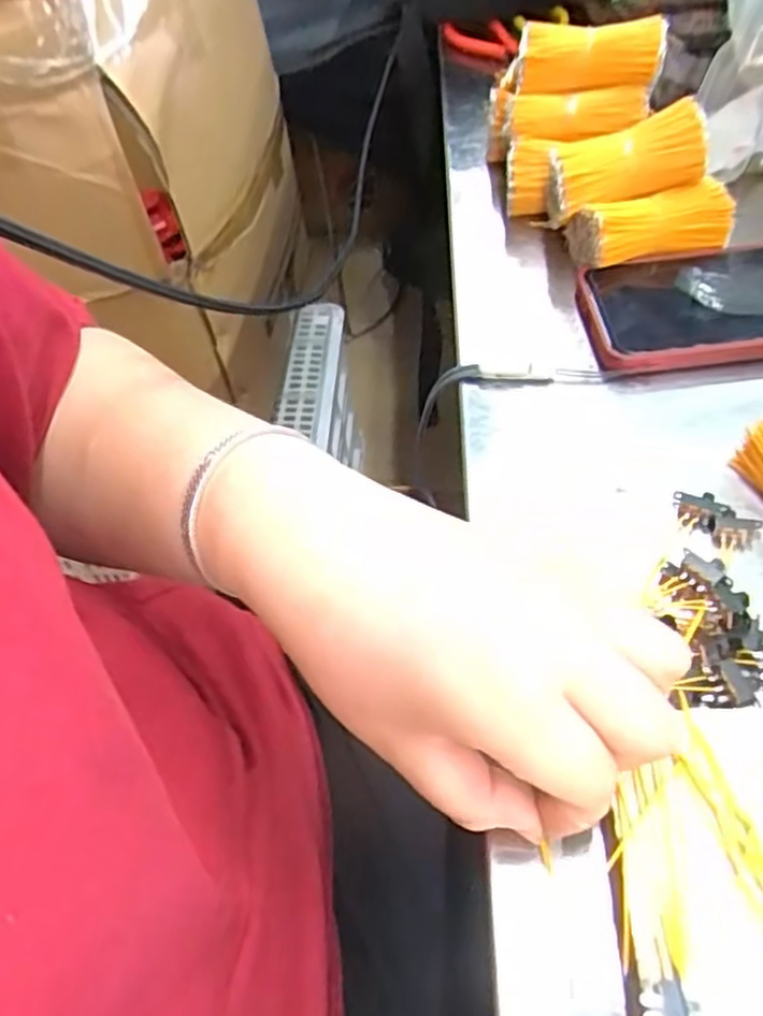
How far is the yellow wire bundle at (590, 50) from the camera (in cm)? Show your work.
Endpoints: (515, 61), (664, 51)
Physical size ≈ 9.1 cm
Size in pixels = √((664 - 515)² + (61 - 51)²) = 149 px
Focal length ≈ 760 px
Distance from the camera = focal length · physical size / size in pixels = 760 · 9.1 / 149 = 46.4 cm
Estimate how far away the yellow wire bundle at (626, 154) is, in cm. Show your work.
Endpoints: (547, 208), (707, 134)
Physical size ≈ 9.8 cm
Size in pixels = √((707 - 547)² + (208 - 134)²) = 176 px
Distance from the camera = focal length · physical size / size in pixels = 760 · 9.8 / 176 = 42.3 cm
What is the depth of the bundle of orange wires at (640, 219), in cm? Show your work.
Endpoints: (567, 249), (736, 205)
Physical size ≈ 9.7 cm
Size in pixels = √((736 - 567)² + (249 - 205)²) = 175 px
Distance from the camera = focal length · physical size / size in pixels = 760 · 9.7 / 175 = 42.1 cm
